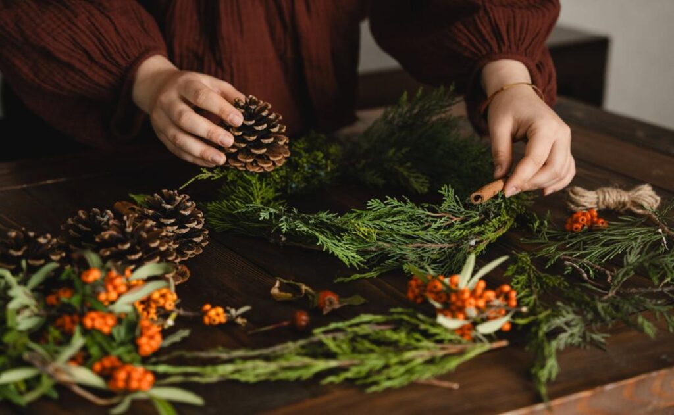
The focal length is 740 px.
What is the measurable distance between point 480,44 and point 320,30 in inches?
11.6

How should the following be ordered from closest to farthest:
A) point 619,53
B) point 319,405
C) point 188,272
point 319,405 < point 188,272 < point 619,53

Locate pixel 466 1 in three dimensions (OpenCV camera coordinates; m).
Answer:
(0.21, -0.33, 1.19)

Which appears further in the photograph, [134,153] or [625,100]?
[625,100]

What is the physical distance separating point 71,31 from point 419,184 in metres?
0.57

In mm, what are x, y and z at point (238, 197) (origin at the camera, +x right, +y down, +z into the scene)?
(-133, -13, 993)

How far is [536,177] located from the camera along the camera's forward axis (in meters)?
0.96

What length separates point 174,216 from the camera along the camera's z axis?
882mm

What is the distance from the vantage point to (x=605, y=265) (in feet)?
2.84

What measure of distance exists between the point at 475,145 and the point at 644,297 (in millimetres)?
424

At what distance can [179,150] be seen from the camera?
1.00 metres

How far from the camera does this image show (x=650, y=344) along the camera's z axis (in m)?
0.71

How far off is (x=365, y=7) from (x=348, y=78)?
140mm

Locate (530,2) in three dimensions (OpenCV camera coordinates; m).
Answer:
(0.31, -0.33, 1.20)

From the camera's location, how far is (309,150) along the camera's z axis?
1.12 metres

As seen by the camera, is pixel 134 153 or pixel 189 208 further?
pixel 134 153

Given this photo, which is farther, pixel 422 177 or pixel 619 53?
pixel 619 53

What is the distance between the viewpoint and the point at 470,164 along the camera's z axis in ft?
3.57

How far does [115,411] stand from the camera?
595 millimetres

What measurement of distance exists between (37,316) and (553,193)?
737 millimetres

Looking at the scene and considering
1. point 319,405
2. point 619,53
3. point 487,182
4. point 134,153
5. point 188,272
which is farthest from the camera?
point 619,53

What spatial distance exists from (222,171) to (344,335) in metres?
0.41

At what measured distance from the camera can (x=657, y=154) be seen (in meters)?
1.25
